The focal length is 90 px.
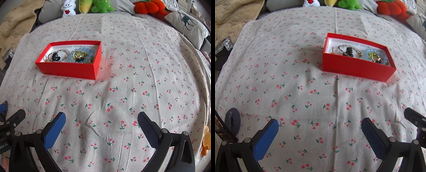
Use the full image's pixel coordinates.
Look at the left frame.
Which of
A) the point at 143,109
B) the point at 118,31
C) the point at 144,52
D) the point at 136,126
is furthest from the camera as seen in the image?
the point at 118,31

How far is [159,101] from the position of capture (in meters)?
0.18

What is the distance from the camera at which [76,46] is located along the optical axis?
23.0 cm

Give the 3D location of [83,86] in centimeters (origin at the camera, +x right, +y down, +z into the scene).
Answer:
(-5.3, 0.2, 20.5)

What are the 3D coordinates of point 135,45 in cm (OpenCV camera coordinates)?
(10.7, -14.4, 27.5)

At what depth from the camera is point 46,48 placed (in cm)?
21.5

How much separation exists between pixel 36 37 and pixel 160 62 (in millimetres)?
700

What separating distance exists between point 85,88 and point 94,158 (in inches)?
6.09

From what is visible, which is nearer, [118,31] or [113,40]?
[113,40]

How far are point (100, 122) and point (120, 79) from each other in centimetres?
11.1

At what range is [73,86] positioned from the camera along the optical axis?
0.675 ft

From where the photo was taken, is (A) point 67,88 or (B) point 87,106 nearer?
(B) point 87,106

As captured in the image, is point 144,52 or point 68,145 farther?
point 144,52

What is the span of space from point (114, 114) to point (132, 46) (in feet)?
0.79

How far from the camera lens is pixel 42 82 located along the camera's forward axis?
8.21 inches

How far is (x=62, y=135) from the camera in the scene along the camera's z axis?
5.54 inches

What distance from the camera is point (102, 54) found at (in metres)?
0.27

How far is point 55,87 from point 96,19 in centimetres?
39.5

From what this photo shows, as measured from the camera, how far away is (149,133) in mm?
70

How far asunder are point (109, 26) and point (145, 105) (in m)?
0.37

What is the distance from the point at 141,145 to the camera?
0.411ft

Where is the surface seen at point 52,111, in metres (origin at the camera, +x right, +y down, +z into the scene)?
(-0.125, 0.060, 0.171)

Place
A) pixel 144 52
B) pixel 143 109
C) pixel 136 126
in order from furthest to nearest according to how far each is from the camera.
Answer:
pixel 144 52, pixel 143 109, pixel 136 126
